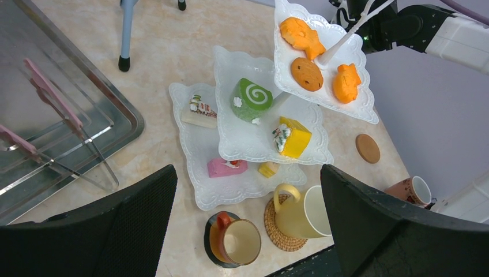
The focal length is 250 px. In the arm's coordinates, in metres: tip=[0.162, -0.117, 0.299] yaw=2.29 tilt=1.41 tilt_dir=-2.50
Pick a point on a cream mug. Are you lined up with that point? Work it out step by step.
Cream mug: at (301, 216)
Where the gripper would land, going straight down: (160, 236)
Error right in the image ≈ 0.193 m
Error up in the image ≈ 0.032 m
Image right, in the arm's axes = (cos(yaw), sin(yaw)) = (cos(2.29), sin(2.29)) = (-0.659, 0.752)
Image up, in the arm's axes = (-sin(yaw), cos(yaw)) = (-0.752, -0.659)
Move = error right × image right + error up × image up = 0.193 × (-0.659, 0.752) + 0.032 × (-0.752, -0.659) = (-0.151, 0.124) m
New position = tip + move = (0.162, -0.117) + (-0.151, 0.124) = (0.011, 0.007) m
Distance to move = √((-0.151)² + 0.124²) = 0.195 m
Lined up (within 0.02 m)? 0.195 ≥ 0.02, so no
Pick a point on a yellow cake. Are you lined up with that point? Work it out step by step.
Yellow cake: at (292, 135)
Where the gripper would land, going straight down: (160, 236)
Error right in the image ≈ 0.128 m
Error up in the image ≈ 0.120 m
Image right, in the arm's axes = (cos(yaw), sin(yaw)) = (cos(2.29), sin(2.29)) = (-0.659, 0.752)
Image up, in the arm's axes = (-sin(yaw), cos(yaw)) = (-0.752, -0.659)
Move = error right × image right + error up × image up = 0.128 × (-0.659, 0.752) + 0.120 × (-0.752, -0.659) = (-0.175, 0.017) m
New position = tip + move = (0.162, -0.117) + (-0.175, 0.017) = (-0.013, -0.100) m
Distance to move = √((-0.175)² + 0.017²) = 0.176 m
Lined up (within 0.02 m)? 0.176 ≥ 0.02, so no
